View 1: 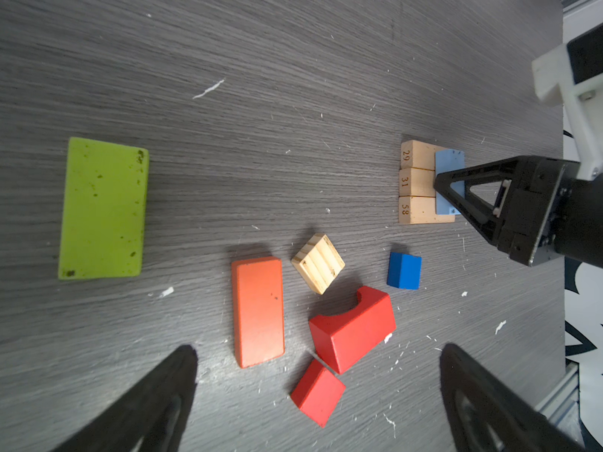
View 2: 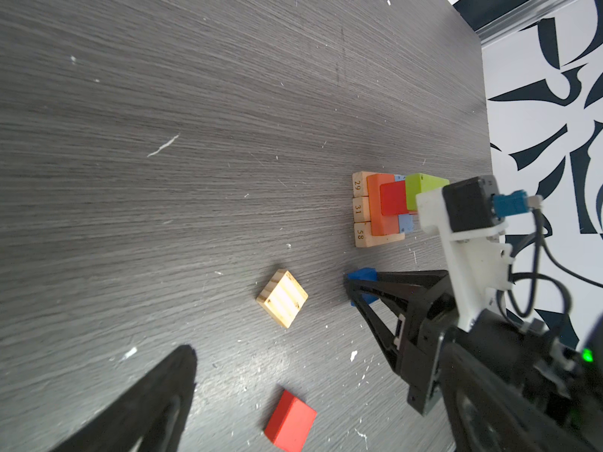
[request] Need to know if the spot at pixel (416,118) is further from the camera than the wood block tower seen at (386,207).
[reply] yes
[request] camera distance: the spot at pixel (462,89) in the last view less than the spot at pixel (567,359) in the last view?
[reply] no
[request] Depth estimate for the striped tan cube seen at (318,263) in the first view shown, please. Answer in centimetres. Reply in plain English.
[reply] Its depth is about 18.3cm.
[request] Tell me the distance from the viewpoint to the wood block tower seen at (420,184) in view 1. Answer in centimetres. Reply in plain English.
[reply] Depth: 23.6cm.
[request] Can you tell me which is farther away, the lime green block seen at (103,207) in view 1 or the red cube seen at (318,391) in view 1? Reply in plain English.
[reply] The red cube is further away.
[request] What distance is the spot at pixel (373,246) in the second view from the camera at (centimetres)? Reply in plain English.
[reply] The depth is 28.6cm.
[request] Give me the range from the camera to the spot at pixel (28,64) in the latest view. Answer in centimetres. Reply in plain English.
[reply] It's roughly 13.1cm from the lens.
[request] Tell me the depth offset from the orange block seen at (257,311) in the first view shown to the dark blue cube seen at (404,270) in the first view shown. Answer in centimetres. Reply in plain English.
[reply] I'd say 6.8cm.
